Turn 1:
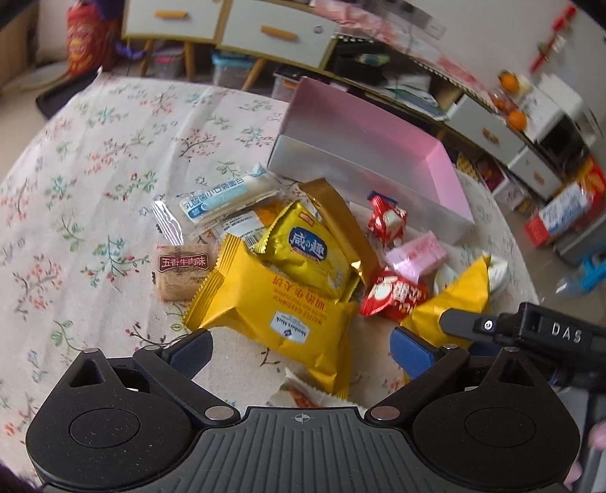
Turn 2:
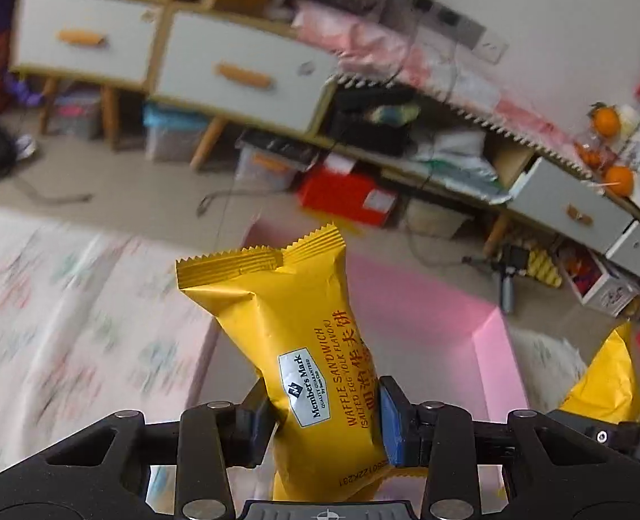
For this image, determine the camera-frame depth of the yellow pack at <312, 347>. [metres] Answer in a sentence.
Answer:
From the lens, the yellow pack at <312, 347> is about 0.128 meters away.
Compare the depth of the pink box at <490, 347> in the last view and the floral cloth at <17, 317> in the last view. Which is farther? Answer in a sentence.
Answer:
Comparing how far the pink box at <490, 347> in the last view and the floral cloth at <17, 317> in the last view are from the camera, the farther is the pink box.
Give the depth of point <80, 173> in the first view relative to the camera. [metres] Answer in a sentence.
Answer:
Relative to the camera, point <80, 173> in the first view sits at a depth of 0.197 meters.
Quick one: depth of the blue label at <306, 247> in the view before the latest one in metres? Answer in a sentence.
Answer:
Measured from the camera, the blue label at <306, 247> in the view before the latest one is 0.203 meters away.
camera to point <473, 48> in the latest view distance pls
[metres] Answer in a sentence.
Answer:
Point <473, 48> in the latest view sits 1.018 meters from the camera.
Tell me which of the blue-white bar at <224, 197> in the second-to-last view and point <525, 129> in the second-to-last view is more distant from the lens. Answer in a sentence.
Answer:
Seen from the camera, of the blue-white bar at <224, 197> in the second-to-last view and point <525, 129> in the second-to-last view the further one is point <525, 129> in the second-to-last view.
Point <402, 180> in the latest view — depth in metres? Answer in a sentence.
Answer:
The estimated depth of point <402, 180> in the latest view from the camera is 0.971 meters.
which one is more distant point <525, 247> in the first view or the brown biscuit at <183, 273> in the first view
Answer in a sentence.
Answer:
Between the brown biscuit at <183, 273> in the first view and point <525, 247> in the first view, the one that lies farther from the camera is point <525, 247> in the first view.
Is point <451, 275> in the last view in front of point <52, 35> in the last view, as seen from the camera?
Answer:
no
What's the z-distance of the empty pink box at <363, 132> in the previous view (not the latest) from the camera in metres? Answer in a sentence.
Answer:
Seen from the camera, the empty pink box at <363, 132> in the previous view (not the latest) lies at a depth of 0.387 meters.
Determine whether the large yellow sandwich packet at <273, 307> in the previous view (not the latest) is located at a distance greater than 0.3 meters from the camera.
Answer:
no
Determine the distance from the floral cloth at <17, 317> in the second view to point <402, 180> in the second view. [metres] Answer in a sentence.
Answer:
The real-world distance between the floral cloth at <17, 317> in the second view and point <402, 180> in the second view is approximately 0.867 meters.
